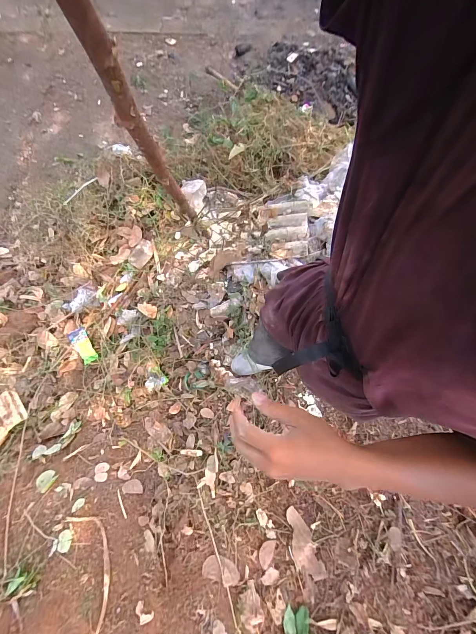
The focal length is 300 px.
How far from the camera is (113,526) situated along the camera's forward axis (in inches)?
38.72

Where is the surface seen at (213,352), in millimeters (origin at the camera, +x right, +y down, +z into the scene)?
(-111, 163, 1343)

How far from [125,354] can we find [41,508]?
59.4 centimetres

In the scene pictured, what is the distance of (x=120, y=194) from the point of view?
1.403 metres

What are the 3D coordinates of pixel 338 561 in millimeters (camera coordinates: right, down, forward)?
(313, 760, 919)

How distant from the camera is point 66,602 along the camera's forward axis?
876mm

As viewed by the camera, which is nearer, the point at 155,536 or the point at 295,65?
the point at 155,536

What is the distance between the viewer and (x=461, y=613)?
0.851 metres

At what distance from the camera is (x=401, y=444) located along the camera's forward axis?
376 millimetres

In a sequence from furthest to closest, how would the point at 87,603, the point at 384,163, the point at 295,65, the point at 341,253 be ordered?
1. the point at 295,65
2. the point at 87,603
3. the point at 341,253
4. the point at 384,163

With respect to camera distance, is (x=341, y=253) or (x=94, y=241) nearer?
(x=341, y=253)

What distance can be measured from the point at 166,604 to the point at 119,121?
1.169m

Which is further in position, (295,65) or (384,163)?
(295,65)

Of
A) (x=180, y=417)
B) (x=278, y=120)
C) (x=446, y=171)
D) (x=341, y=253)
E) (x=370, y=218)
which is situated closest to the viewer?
(x=446, y=171)

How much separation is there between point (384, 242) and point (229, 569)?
1.053 metres

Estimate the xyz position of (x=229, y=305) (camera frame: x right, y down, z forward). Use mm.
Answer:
(-37, -53, 1300)

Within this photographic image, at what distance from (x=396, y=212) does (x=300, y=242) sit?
3.365ft

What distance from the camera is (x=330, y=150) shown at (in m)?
1.430

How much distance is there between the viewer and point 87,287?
143.8cm

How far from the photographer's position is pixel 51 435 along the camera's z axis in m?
1.221

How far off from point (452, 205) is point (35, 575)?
1360 mm

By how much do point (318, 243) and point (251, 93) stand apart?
0.730 m

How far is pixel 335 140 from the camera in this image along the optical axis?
142.2 centimetres
